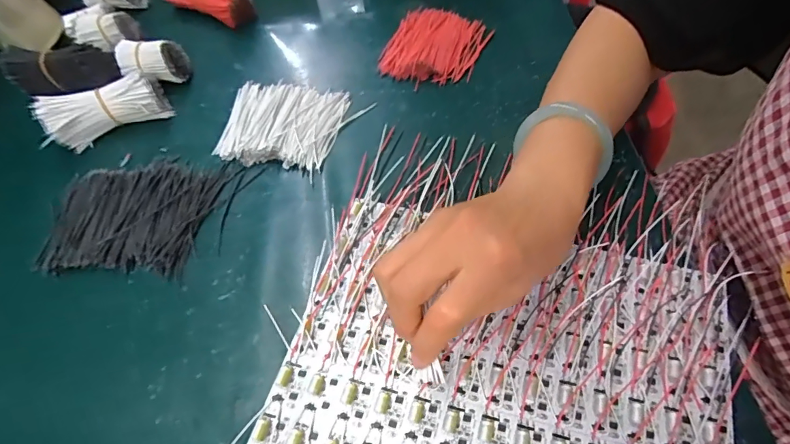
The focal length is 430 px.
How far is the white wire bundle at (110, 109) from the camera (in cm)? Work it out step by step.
Opposite edges: (43, 131), (160, 85)
Real size ≈ 10.8 cm
Apparent size = √((160 - 43)² + (131 - 85)²) = 126 px
Distance from the camera = focal length × real size / apparent size = 430 × 10.8 / 126 = 36.9 cm
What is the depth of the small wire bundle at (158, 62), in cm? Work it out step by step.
Opposite edges: (114, 53), (191, 65)
Real size ≈ 7.2 cm
Apparent size = √((191 - 114)² + (65 - 53)²) = 78 px
Distance from the camera = focal length × real size / apparent size = 430 × 7.2 / 78 = 39.7 cm
